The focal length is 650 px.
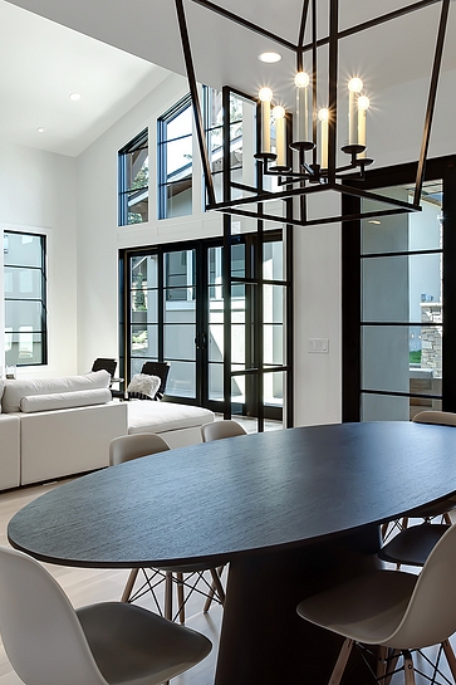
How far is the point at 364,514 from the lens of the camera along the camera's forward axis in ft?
5.47

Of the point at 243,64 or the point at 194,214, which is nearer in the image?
the point at 243,64

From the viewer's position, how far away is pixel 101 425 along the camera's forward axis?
508 cm

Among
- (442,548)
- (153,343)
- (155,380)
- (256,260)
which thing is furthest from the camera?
(153,343)

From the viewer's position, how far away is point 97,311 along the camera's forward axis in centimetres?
947

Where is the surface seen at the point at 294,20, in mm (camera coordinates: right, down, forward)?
(370, -1764, 3600)

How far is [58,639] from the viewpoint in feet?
4.36

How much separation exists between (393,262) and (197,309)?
3.58 metres

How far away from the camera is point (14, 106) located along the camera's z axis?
27.5ft

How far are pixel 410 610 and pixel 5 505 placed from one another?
346 centimetres

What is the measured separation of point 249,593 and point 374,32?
10.5 feet

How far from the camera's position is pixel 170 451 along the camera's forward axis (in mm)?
2649

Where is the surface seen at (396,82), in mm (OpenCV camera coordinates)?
(1215, -1867, 4661)

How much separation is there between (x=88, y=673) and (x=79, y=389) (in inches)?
152

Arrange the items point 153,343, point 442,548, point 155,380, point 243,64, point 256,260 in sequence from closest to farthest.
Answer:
point 442,548, point 243,64, point 256,260, point 155,380, point 153,343

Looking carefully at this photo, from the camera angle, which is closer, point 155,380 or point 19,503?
point 19,503

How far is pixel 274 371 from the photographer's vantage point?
18.0ft

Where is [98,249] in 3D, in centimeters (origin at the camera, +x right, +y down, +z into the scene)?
(-183, -132, 947)

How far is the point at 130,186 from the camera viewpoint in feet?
30.0

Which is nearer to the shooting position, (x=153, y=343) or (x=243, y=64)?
(x=243, y=64)

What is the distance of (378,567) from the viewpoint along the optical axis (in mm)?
2186

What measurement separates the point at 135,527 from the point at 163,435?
12.6 ft

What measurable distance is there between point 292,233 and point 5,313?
4.99m
